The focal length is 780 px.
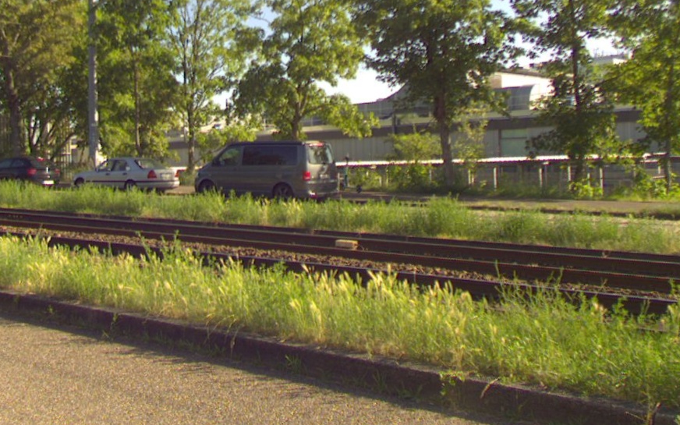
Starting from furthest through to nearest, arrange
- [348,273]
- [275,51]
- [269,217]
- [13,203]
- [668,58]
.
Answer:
1. [275,51]
2. [668,58]
3. [13,203]
4. [269,217]
5. [348,273]

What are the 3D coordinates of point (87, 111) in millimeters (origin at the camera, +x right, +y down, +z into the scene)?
(-13264, -5140, 39500)

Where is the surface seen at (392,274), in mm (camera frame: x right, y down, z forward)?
(554, 672, 9241)

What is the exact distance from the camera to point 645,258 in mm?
11696

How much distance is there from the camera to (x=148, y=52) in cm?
3634

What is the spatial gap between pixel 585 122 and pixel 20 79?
94.5 ft

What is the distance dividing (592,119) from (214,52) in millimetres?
17913

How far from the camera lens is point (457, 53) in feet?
85.4

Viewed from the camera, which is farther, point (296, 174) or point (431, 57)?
point (431, 57)

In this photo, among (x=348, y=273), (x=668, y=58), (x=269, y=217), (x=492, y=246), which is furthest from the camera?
(x=668, y=58)

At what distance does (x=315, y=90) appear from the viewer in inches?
1411

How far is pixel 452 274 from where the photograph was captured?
31.7 ft

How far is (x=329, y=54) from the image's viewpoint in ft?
112

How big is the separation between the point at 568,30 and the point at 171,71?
16.3 meters

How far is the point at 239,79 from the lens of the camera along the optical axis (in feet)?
137

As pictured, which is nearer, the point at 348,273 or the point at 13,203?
the point at 348,273

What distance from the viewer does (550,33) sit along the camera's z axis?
91.8 ft

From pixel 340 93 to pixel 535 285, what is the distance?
2661 centimetres

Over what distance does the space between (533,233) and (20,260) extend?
8.40m

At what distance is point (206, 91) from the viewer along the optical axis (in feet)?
127

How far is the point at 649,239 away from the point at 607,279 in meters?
3.06

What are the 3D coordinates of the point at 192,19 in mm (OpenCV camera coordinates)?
(-7361, -9456, 38117)
